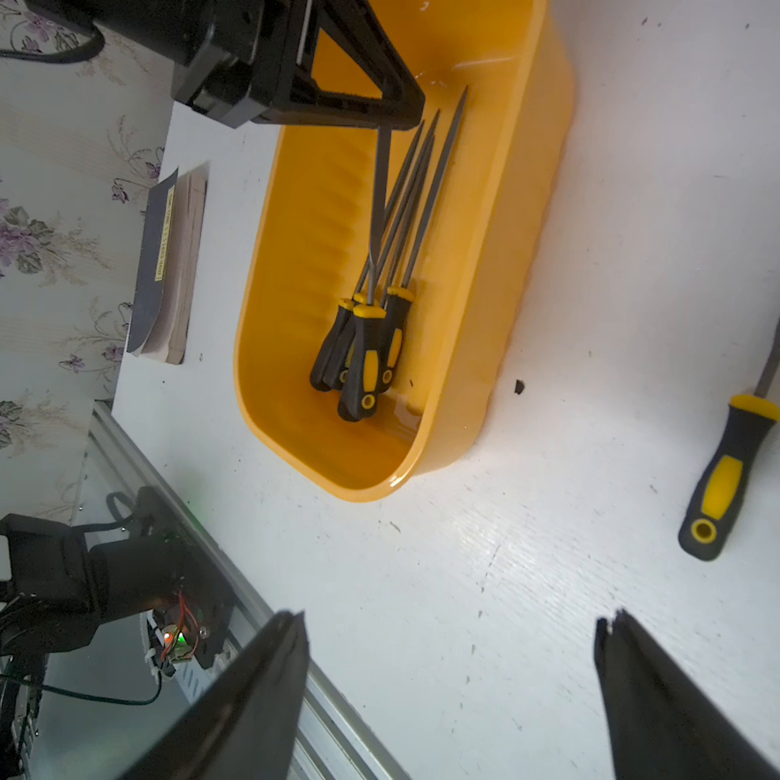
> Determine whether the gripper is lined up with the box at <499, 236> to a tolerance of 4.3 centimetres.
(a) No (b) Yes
a
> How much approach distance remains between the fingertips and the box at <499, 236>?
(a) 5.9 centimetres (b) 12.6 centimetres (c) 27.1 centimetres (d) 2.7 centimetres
b
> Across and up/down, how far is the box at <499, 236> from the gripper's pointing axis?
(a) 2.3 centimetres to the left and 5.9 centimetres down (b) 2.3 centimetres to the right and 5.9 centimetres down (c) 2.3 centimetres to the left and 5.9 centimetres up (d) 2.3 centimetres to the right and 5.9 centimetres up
d
